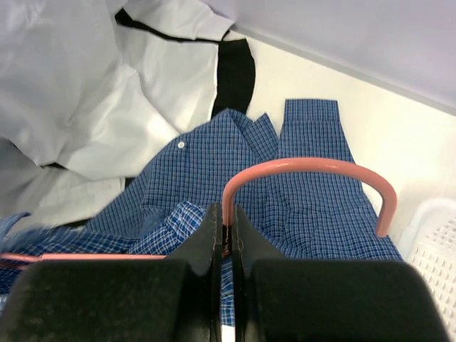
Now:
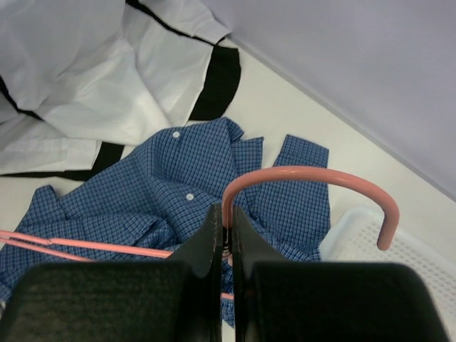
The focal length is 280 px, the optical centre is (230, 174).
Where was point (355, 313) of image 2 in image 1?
on the gripper
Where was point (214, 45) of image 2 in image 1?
[219, 42]
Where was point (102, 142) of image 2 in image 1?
[126, 178]
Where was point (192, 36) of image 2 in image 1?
[194, 39]
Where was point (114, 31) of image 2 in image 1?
[112, 59]
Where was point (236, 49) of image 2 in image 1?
[244, 39]
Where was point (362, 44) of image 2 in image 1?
out of view
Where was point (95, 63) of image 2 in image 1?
[101, 97]
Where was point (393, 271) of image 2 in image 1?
on the gripper
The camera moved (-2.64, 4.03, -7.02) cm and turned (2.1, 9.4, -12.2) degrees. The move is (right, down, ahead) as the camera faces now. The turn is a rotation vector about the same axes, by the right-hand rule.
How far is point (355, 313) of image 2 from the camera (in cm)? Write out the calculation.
Match in image 1: it moves with the camera, so can't triangulate
Estimated depth ≈ 3.0 cm
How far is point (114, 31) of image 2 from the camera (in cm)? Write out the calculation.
Match in image 1: (112, 59)
Lens distortion: small
Corrected for the turn = (112, 59) rotated by (-2.1, -9.4, 12.2) degrees = (85, 34)
Shift in x = 85 − 114 = -29 px
Pixels from centre = 85 − 230 = -145 px
Depth = (focal length × move right − pixels from centre × move ahead) / shift = (280 × (-2.64) − (-145) × (-7.02)) / (-29) = (-739.2 − 1017.9) / (-29) = -1757.1 / (-29) = 60.6 cm
